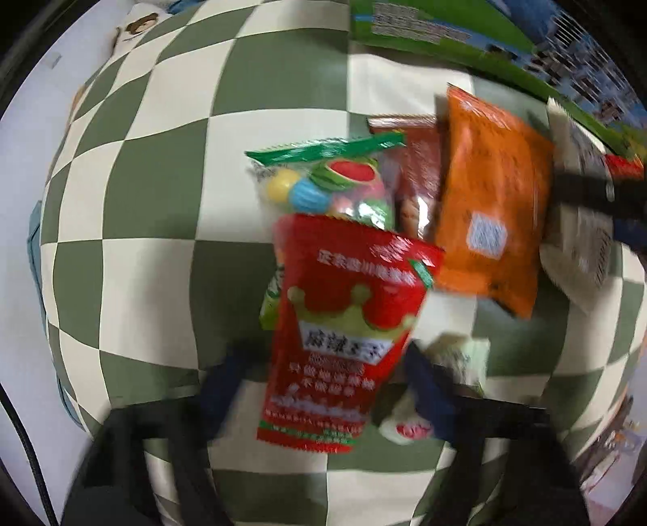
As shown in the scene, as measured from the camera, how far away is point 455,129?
0.091 meters

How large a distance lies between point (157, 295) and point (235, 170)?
71 millimetres

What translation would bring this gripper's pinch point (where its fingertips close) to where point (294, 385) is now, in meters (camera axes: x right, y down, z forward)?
(-0.013, 0.010, -0.038)

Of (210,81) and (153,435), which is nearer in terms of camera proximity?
(153,435)

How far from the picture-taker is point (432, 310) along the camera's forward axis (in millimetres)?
102

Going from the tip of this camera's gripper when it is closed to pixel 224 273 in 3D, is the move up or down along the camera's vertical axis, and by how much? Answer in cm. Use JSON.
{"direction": "up", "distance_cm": 3.6}

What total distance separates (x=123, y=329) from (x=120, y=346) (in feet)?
0.043

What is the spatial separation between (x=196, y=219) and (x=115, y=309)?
7.7 centimetres

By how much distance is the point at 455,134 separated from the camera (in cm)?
9.2

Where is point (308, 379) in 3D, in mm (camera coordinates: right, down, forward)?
(-7, 41, 91)

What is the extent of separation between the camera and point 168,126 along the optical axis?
0.320ft

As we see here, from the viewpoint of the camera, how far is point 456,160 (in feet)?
0.302

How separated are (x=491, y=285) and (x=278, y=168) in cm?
11.0

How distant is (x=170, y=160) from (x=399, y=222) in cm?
11.6

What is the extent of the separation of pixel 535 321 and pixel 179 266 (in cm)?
18.6

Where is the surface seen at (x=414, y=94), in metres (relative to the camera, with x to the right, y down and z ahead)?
(0.043, -0.089, 0.093)

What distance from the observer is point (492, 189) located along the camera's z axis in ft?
0.302

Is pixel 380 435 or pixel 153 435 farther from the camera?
pixel 380 435

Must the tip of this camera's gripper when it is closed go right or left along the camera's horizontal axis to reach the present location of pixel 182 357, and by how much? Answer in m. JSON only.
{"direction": "left", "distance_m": 0.071}

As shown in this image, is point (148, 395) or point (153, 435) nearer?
point (153, 435)

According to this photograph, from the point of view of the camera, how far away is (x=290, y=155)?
0.315ft

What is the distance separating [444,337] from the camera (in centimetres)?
10.1

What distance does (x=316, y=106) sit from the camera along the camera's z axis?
0.095m

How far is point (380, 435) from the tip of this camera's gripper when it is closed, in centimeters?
6.0

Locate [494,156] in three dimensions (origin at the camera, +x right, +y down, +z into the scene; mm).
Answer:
(82, -58, 91)
